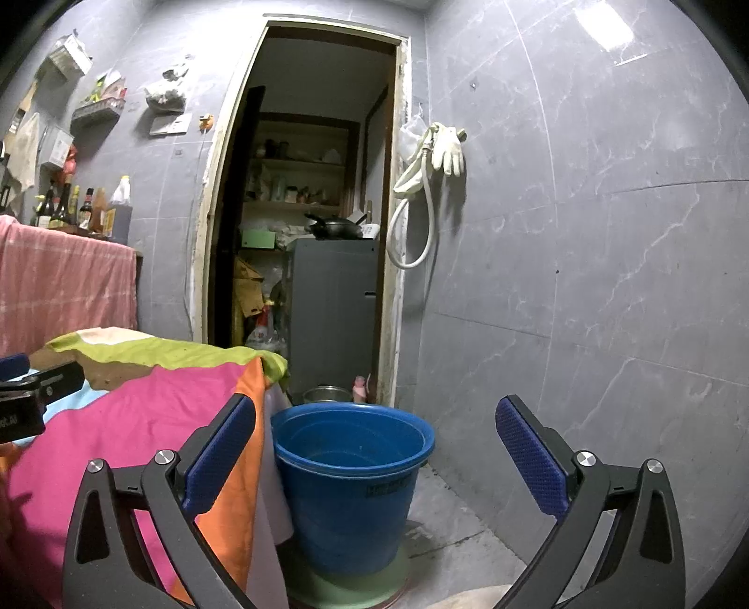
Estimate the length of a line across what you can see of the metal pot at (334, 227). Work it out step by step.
True span ≈ 28.9 cm
Edge pixels: (311, 225), (361, 233)
Span in the image = √((361 - 311)² + (233 - 225)²) = 51 px
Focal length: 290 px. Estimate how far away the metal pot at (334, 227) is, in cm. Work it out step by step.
Depth = focal length × true span / span in the image = 290 × 28.9 / 51 = 164.3 cm
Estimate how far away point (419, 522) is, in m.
0.653
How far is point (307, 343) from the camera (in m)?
1.345
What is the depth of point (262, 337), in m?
1.764
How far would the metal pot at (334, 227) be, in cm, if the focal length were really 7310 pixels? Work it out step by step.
Depth = focal length × true span / span in the image = 7310 × 28.9 / 51 = 4142.3 cm
